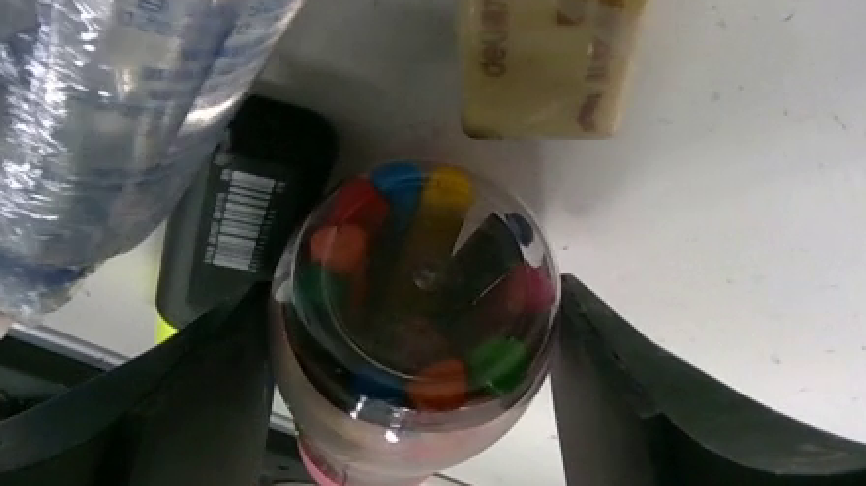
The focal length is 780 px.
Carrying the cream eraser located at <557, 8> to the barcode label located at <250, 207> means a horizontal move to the left in the frame.
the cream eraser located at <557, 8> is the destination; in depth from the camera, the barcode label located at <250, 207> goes closer
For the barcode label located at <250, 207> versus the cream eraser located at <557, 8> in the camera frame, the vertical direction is down.
